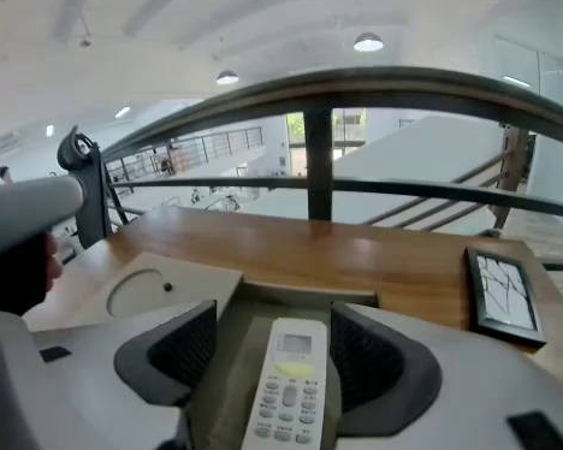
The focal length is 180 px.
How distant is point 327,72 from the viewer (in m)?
0.273

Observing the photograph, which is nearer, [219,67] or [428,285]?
[428,285]

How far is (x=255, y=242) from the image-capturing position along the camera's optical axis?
0.330 m

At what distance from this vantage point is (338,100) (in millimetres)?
296

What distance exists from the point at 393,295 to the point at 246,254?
0.226m

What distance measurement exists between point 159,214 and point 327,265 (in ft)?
1.705

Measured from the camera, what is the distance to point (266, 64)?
14.938ft

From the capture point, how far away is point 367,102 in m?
0.282

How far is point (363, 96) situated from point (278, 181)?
269mm

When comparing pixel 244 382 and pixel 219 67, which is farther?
pixel 219 67

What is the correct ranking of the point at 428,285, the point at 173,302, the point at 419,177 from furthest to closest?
the point at 419,177, the point at 428,285, the point at 173,302

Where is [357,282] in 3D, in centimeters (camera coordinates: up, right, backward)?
(-7.5, 9.9, -22.6)

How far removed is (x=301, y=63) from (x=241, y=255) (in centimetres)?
663.5

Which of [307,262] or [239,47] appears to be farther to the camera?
[239,47]

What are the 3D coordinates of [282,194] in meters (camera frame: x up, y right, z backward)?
(0.370, 0.009, -2.170)

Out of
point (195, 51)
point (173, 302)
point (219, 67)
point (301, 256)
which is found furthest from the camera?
point (219, 67)

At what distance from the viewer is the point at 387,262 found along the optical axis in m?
0.245

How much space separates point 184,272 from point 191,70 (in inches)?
232.27

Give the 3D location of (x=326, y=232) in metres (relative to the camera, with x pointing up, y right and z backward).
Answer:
(-0.015, 0.082, -0.328)

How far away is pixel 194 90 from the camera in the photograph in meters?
4.001

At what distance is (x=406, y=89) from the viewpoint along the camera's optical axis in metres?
0.237

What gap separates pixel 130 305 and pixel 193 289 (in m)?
0.082

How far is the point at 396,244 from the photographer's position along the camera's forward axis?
275mm
